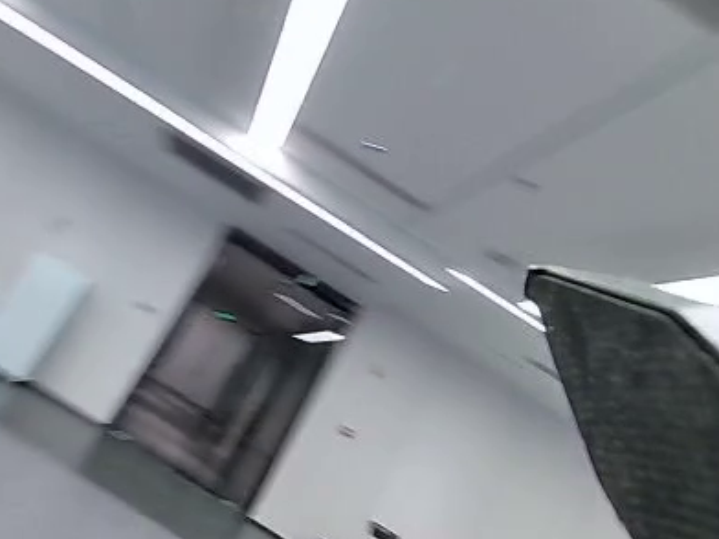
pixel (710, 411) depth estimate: 75 millimeters
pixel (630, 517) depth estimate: 90 millimeters
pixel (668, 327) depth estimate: 78 millimeters
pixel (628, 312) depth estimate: 83 millimeters
